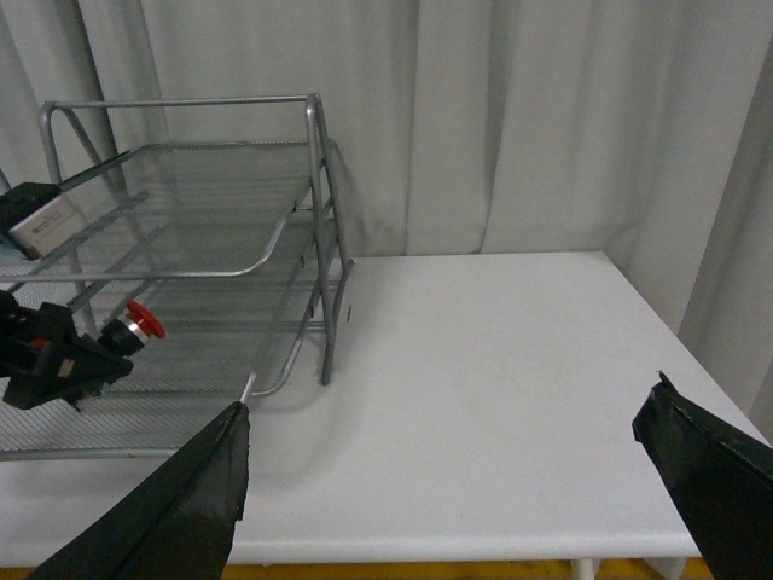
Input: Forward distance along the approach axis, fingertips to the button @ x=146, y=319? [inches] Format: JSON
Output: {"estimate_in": 9.1}
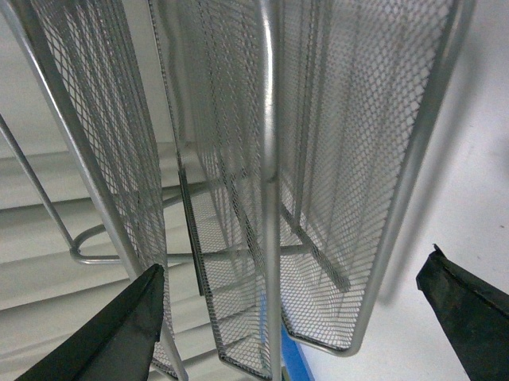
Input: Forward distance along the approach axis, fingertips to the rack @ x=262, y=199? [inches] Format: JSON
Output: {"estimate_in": 0.5}
